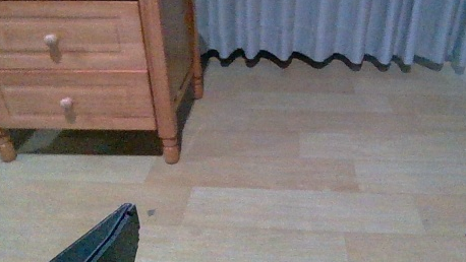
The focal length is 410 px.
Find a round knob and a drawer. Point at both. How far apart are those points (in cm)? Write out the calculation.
Round knob: at (51, 40), depth ≈ 80.2 cm
Drawer: at (10, 35), depth ≈ 80.5 cm
Offset in the image plane ≈ 8.5 cm
Depth offset = 80.5 - 80.2 = 0.3 cm
Total distance = √(offset in the image plane² + depth offset²) = √(8.5² + 0.3²) = 8.5 cm
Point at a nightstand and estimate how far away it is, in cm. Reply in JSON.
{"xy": [69, 33], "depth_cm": 80.0}
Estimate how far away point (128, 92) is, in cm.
83.7
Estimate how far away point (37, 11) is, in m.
0.785
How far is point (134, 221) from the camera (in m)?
0.099
